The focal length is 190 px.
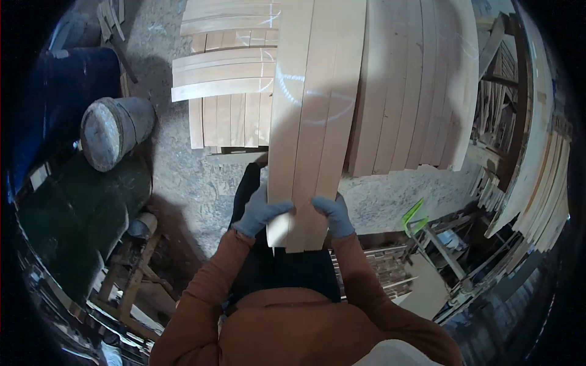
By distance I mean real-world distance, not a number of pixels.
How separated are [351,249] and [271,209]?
0.18 metres

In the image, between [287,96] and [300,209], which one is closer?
[287,96]

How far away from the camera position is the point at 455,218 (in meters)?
1.68

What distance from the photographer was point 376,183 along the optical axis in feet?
3.93

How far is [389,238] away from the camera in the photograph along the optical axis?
1.54 meters

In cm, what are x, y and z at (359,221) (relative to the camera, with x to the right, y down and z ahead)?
(48.2, 29.2, 137.7)

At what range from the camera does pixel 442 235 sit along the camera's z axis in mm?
1482

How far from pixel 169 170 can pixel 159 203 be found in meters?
0.29

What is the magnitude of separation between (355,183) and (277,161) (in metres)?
0.95

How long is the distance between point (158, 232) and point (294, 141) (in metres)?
1.37

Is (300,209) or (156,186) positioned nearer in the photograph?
(300,209)

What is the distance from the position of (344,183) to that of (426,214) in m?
0.99

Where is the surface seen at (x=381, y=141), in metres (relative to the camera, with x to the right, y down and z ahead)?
(0.165, -0.084, 0.333)

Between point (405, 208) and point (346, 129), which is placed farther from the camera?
point (405, 208)

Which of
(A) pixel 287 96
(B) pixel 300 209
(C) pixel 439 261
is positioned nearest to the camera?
(A) pixel 287 96

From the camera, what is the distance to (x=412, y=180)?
1.26 metres

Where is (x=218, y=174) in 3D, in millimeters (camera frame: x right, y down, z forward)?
(-454, -52, 1005)

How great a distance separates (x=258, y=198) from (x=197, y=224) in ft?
3.52

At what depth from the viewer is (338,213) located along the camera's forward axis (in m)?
0.36

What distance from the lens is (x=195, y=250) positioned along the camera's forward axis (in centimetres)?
135.2

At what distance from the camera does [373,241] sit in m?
1.48

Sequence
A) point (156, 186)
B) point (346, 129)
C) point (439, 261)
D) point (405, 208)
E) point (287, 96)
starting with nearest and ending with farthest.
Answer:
1. point (287, 96)
2. point (346, 129)
3. point (156, 186)
4. point (405, 208)
5. point (439, 261)

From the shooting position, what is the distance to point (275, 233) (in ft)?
1.32
